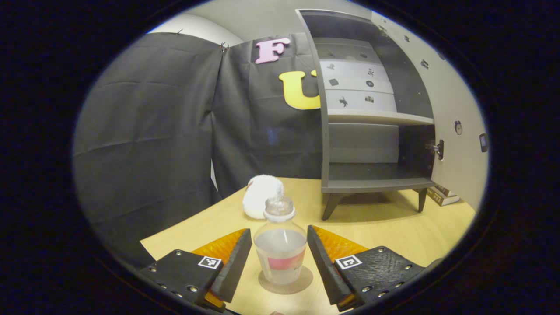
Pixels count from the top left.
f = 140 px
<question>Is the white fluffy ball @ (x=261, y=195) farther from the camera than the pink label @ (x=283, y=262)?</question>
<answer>Yes.</answer>
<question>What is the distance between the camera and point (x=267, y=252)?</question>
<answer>10.2 cm.</answer>
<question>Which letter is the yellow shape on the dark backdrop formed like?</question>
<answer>The letter U</answer>
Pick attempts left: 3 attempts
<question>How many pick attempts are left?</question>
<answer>3 attempts</answer>
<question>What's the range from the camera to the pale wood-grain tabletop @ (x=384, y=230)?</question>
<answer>27.3 cm.</answer>
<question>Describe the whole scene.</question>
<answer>A two-jawed gripper with black and orange fingers points at a clear bottle on a light tabletop, with a fluffy white object just behind it. An open grey cabinet on legs stands to the right. Black fabric hangs in the background, with a pink letter and a yellow letter on it.</answer>
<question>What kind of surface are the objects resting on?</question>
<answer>They are resting on a light, wood-coloured tabletop.</answer>
